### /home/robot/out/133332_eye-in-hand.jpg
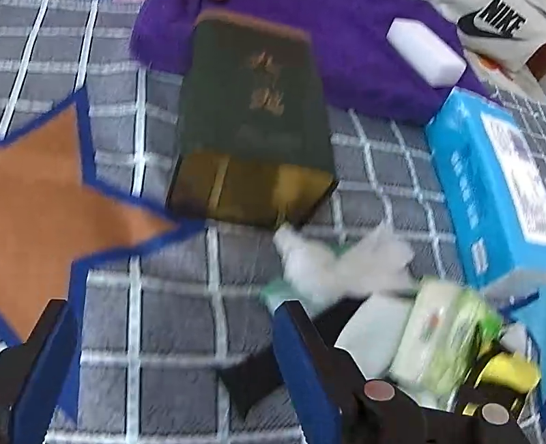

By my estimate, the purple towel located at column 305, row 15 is 0.389 m from the camera.
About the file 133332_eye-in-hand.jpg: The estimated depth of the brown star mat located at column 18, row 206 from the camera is 0.194 m.
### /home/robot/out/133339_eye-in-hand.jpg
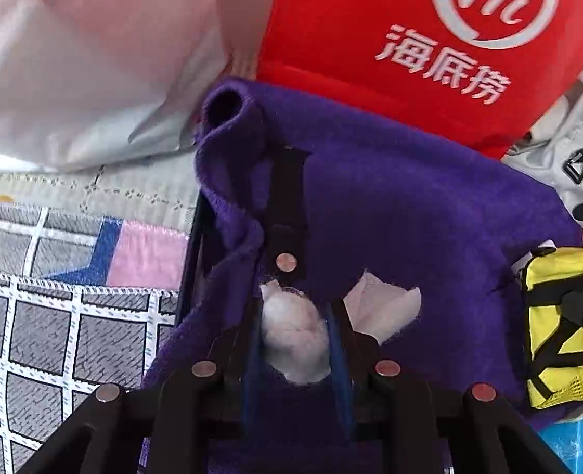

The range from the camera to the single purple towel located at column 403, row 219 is 0.210 m.
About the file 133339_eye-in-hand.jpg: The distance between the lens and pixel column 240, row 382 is 0.074 m.
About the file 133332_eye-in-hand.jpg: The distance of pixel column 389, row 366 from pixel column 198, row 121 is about 0.156 m.
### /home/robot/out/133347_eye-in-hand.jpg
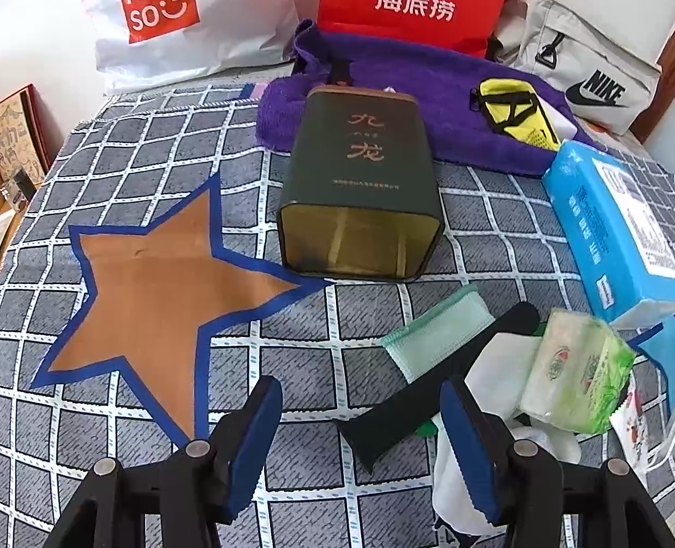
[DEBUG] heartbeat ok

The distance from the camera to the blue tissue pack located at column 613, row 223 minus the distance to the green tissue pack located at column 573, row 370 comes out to 0.059 m.
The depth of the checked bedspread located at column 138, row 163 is 0.245 m.
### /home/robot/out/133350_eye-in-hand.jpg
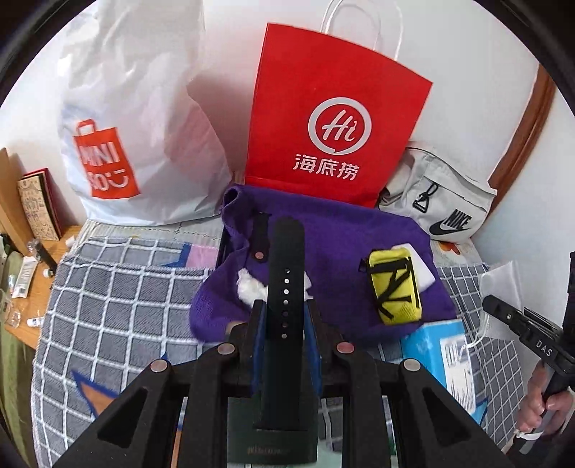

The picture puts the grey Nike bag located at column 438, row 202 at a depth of 0.339 m.
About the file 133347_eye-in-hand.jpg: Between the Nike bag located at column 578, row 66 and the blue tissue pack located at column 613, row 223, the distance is 0.339 m.
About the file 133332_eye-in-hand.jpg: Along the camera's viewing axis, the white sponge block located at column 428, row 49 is 0.396 m out.
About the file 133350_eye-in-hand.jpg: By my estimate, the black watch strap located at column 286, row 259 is 0.130 m from the camera.
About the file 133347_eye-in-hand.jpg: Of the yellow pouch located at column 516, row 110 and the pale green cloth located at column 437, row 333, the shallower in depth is the pale green cloth.
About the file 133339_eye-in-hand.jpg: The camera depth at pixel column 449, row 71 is 0.166 m.
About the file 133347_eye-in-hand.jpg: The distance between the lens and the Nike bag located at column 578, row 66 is 0.323 m.
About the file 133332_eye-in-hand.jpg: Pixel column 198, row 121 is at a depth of 0.192 m.
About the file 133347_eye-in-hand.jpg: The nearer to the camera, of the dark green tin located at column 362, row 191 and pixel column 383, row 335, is the dark green tin located at column 362, row 191.
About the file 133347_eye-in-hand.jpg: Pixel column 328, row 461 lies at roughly 0.143 m from the camera.
